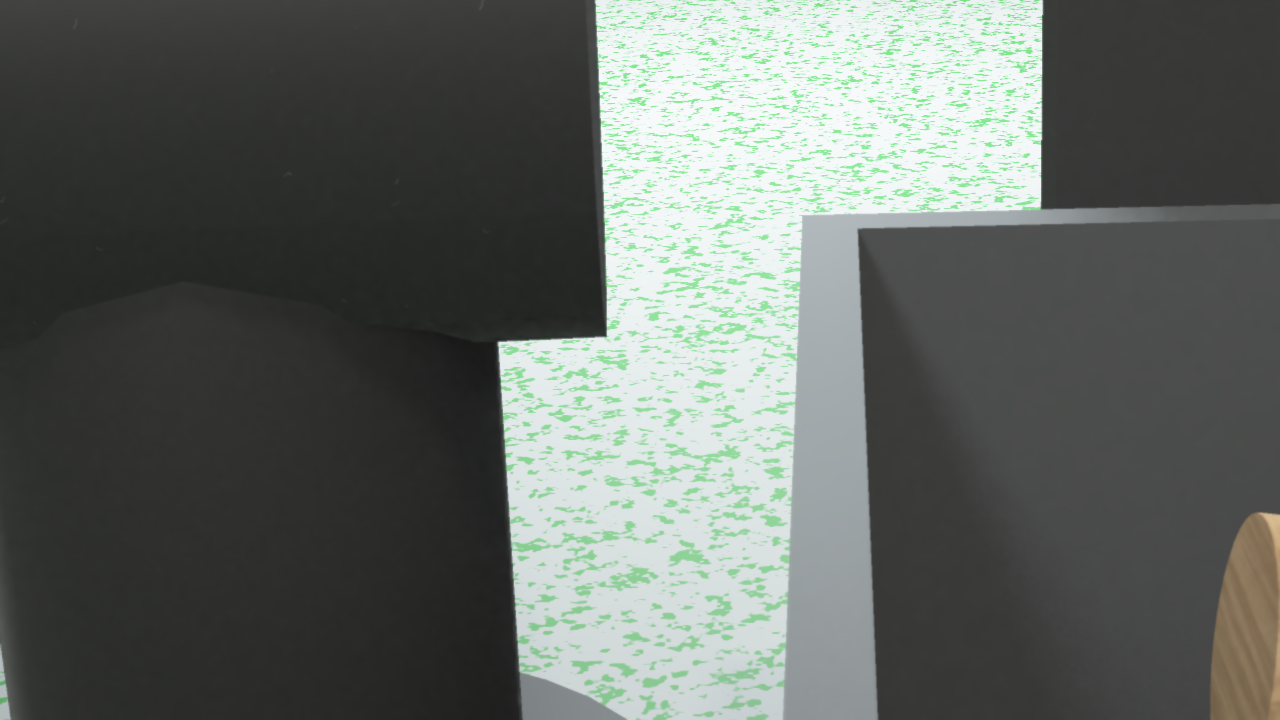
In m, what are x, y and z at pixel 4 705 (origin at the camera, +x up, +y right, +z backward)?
(-0.074, -0.135, -0.529)

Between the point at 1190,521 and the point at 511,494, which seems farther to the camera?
the point at 511,494

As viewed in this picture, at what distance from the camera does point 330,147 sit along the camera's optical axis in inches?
12.47

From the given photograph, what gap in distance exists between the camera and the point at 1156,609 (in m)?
0.430

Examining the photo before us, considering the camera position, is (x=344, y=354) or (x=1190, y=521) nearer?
(x=344, y=354)

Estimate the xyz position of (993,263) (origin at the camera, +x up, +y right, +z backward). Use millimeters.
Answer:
(16, 59, -413)

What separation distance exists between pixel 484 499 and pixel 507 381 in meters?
0.348

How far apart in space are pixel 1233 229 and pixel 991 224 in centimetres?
3.9

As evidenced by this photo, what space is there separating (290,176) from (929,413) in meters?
0.143

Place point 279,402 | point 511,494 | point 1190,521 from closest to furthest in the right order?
1. point 279,402
2. point 1190,521
3. point 511,494

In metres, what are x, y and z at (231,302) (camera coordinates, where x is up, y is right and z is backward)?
(0.008, -0.055, -0.334)

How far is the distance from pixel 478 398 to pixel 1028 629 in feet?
0.397

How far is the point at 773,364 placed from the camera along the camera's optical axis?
0.722 meters

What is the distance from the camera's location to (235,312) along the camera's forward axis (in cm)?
33.5

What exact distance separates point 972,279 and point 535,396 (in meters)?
0.304

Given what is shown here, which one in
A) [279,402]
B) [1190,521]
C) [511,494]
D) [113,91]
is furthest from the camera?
[511,494]

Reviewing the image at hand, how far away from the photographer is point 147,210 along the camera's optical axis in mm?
321

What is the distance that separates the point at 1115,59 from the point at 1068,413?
0.074 metres

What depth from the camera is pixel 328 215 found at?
1.055 feet

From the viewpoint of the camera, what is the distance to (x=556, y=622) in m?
0.557

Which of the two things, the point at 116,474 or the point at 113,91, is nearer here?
the point at 113,91

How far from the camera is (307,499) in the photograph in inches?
13.60

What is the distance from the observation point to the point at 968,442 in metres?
0.423
